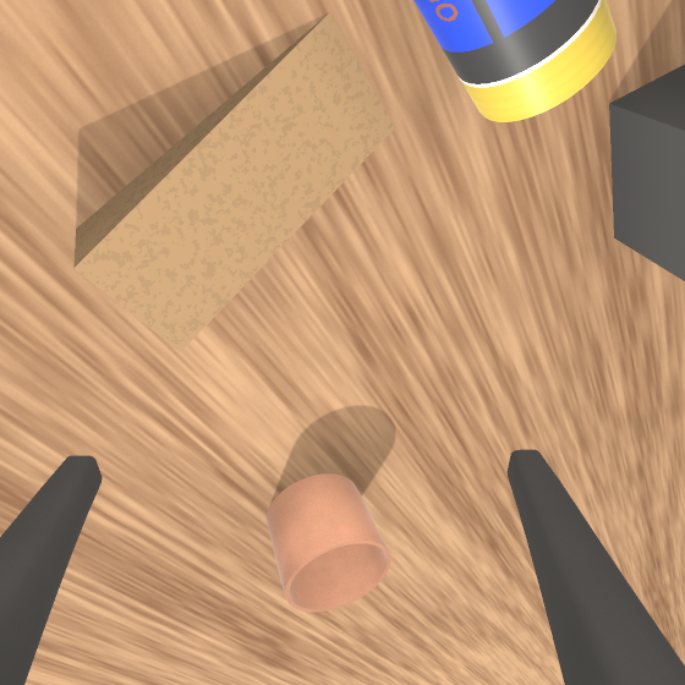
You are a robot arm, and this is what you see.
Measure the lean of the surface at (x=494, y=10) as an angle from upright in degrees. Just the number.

56

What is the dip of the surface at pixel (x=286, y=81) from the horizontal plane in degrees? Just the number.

15

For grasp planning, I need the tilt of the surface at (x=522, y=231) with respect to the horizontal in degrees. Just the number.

0

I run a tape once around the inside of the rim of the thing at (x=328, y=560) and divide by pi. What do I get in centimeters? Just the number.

5.3

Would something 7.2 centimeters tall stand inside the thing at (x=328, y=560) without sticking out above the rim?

No

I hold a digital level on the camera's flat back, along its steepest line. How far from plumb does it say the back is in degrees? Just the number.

49

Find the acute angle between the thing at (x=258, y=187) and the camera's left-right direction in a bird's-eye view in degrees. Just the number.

34

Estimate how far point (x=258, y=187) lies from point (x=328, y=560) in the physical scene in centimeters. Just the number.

22.4

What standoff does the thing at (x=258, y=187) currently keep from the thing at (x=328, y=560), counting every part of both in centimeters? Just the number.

12.8

